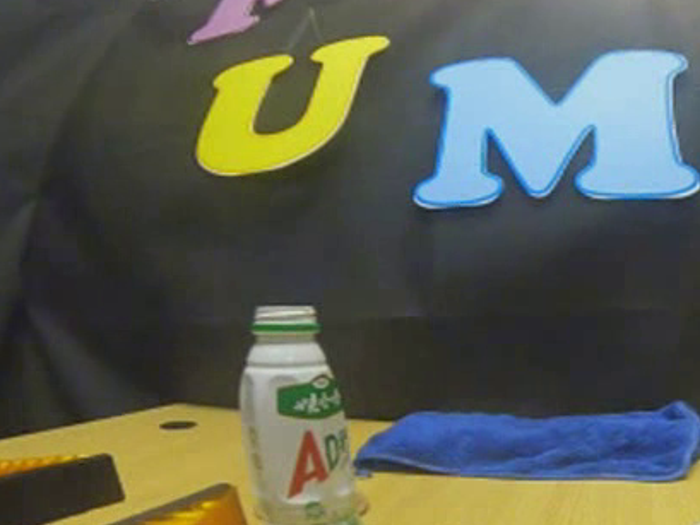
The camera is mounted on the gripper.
distance from the spot at column 579, row 303 to the spot at column 553, row 21 (cm):
46.5
the spot at column 307, row 165 depth from viewpoint (cm):
78.3
closest to lens, the spot at column 678, row 450 or the spot at column 553, row 21:
spot at column 678, row 450
the spot at column 579, row 303 depth (from camera) (cm):
60.7
depth at the spot at column 240, row 178 (cm):
82.6
